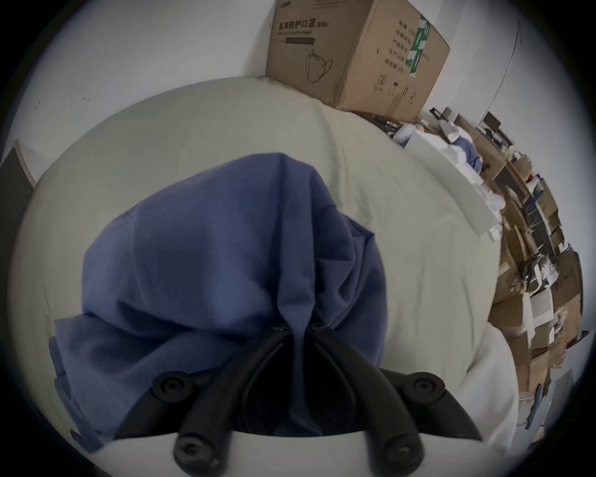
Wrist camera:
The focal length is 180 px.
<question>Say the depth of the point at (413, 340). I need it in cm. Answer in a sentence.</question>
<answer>The depth is 12.5cm.</answer>
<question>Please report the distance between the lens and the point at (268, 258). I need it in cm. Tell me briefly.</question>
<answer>Roughly 10.8cm from the viewpoint.</answer>
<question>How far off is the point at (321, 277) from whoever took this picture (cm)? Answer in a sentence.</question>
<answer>I'd estimate 11.2cm.</answer>
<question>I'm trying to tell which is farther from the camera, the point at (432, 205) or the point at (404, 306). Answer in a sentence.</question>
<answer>My answer is the point at (432, 205).</answer>
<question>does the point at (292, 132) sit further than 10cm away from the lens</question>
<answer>yes</answer>
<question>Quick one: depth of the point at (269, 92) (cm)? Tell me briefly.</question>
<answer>42.4cm, roughly.</answer>
